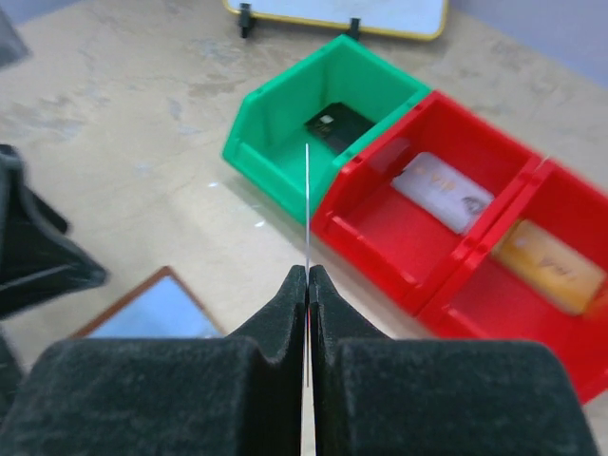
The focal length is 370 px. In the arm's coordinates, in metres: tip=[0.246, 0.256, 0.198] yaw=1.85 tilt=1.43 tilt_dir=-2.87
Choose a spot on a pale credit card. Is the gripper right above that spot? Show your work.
Pale credit card: at (438, 187)
Where the gripper would land: (298, 365)
Error right in the image ~ 0.143 m
Error up in the image ~ 0.174 m
Image right, in the arm's axes = (cos(yaw), sin(yaw)) = (cos(1.85), sin(1.85)) = (-0.276, 0.961)
Image up, in the arm's axes = (-sin(yaw), cos(yaw)) = (-0.961, -0.276)
Move = error right * image right + error up * image up = 0.143 * (-0.276, 0.961) + 0.174 * (-0.961, -0.276) = (-0.207, 0.089) m
Target = tip + move = (0.246, 0.256) + (-0.207, 0.089) = (0.039, 0.345) m
Distance to move = sqrt((-0.207)**2 + 0.089**2) = 0.225 m
Lined up (within 0.02 m)? 0.225 >= 0.02, so no
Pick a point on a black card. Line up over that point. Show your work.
Black card: at (338, 125)
Where the gripper would land: (298, 365)
Error right in the image ~ 0.043 m
Error up in the image ~ 0.261 m
Image right, in the arm's axes = (cos(yaw), sin(yaw)) = (cos(1.85), sin(1.85)) = (-0.276, 0.961)
Image up, in the arm's axes = (-sin(yaw), cos(yaw)) = (-0.961, -0.276)
Move = error right * image right + error up * image up = 0.043 * (-0.276, 0.961) + 0.261 * (-0.961, -0.276) = (-0.263, -0.031) m
Target = tip + move = (0.246, 0.256) + (-0.263, -0.031) = (-0.017, 0.225) m
Distance to move = sqrt((-0.263)**2 + (-0.031)**2) = 0.265 m
Lined up before moving (within 0.02 m)? 0.265 >= 0.02, so no
